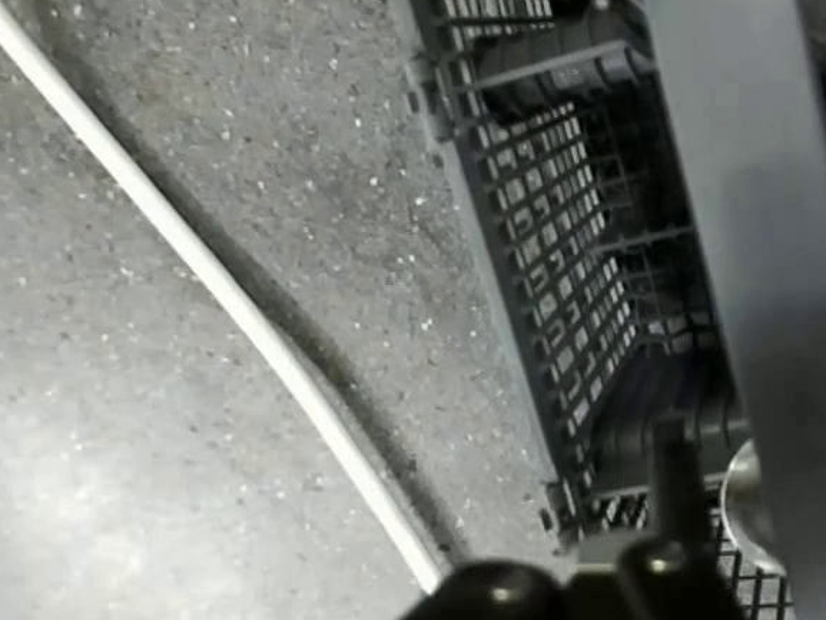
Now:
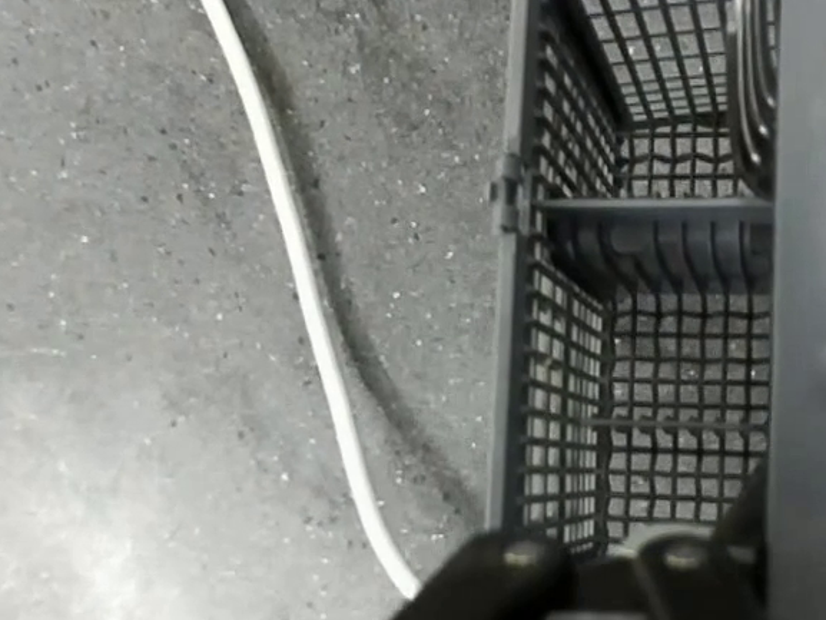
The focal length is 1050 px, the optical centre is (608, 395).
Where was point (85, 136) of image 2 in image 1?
[94, 445]
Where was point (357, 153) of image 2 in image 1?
[459, 426]
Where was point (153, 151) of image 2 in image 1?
[189, 453]
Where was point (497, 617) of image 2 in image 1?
on the gripper
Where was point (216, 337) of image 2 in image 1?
out of view
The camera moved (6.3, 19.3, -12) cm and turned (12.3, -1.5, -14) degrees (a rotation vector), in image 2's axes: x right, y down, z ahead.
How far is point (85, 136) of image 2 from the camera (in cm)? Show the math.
Same point in image 1: (94, 445)
Lens distortion: small
Corrected for the turn = (94, 445) rotated by (-12.3, 1.5, 14) degrees = (93, 546)
Disparity in y = 546 - 136 = 410 px
Pixels from centre = 546 - 395 = 151 px
Depth = (focal length * move down - pixels from centre * move ahead) / disparity = (1050 * 19.3 - 151 * (-12)) / 410 = (20265 - (-1812)) / 410 = 22077 / 410 = 53.8 cm
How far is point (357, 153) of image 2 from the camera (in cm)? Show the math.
Same point in image 1: (459, 426)
Lens distortion: small
Corrected for the turn = (459, 426) rotated by (-12.3, 1.5, 14) degrees = (452, 619)
Disparity in y = 619 - 153 = 466 px
Pixels from centre = 619 - 395 = 224 px
Depth = (focal length * move down - pixels from centre * move ahead) / disparity = (1050 * 19.3 - 224 * (-12)) / 466 = (20265 - (-2688)) / 466 = 22953 / 466 = 49.3 cm
